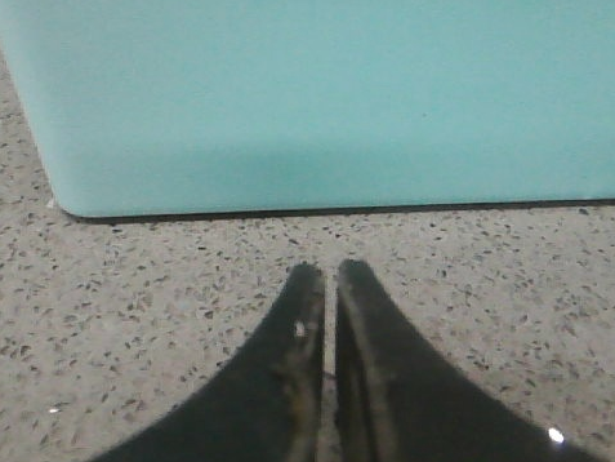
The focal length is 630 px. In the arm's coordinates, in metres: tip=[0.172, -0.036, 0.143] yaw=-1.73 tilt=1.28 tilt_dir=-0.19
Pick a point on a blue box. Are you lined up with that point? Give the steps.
Blue box: pixel (355, 44)
Spot straight below the gripper: (303, 450)
Gap right in the image ≈ 0.004 m
Gap up in the image ≈ 0.074 m
Image right, in the arm's axes = (cos(yaw), sin(yaw)) = (cos(-1.73), sin(-1.73)) = (-0.159, -0.987)
Image up, in the arm's axes = (-sin(yaw), cos(yaw)) = (0.987, -0.159)
Move = gap right × image right + gap up × image up = 0.004 × (-0.159, -0.987) + 0.074 × (0.987, -0.159) = (0.072, -0.016) m
Goal = tip + move = (0.172, -0.036) + (0.072, -0.016) = (0.244, -0.052) m
Distance to move = √(0.072² + (-0.016)²) = 0.074 m
Lined up (within 0.02 m)? 0.074 ≥ 0.02, so no
